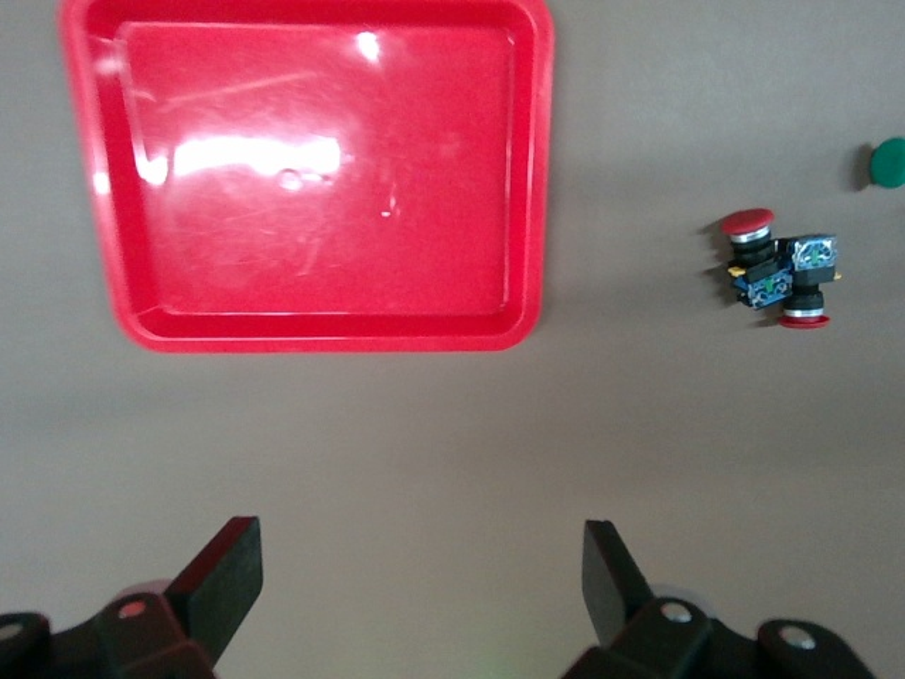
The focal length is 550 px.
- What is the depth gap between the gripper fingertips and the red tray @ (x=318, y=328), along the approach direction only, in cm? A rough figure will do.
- 29 cm
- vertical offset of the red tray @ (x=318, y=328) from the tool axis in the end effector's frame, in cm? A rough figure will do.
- 5 cm up
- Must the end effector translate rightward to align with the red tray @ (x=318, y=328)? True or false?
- false
